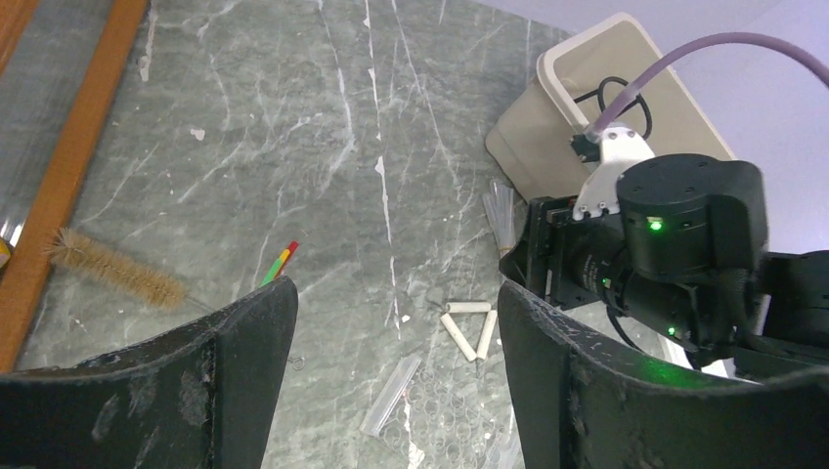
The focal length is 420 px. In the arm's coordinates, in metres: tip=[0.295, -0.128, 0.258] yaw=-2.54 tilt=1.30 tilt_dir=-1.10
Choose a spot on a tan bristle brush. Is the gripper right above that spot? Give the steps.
Tan bristle brush: pixel (78, 253)
Going straight down, the gripper lands at: (279, 356)
Offset right in the picture ~ -0.153 m
Offset up in the picture ~ 0.059 m
Picture right, in the arm's axes = (cos(yaw), sin(yaw)) = (cos(-2.54), sin(-2.54)) = (-0.824, -0.566)
Picture up, in the arm's axes = (-sin(yaw), cos(yaw)) = (0.566, -0.824)
Move = offset right * picture right + offset up * picture up = -0.153 * (-0.824, -0.566) + 0.059 * (0.566, -0.824) = (0.159, 0.038) m
New position = tip + move = (0.295, -0.128) + (0.159, 0.038) = (0.454, -0.090) m
Distance to move = sqrt(0.159**2 + 0.038**2) = 0.163 m
Lined up (within 0.02 m)? 0.163 >= 0.02, so no
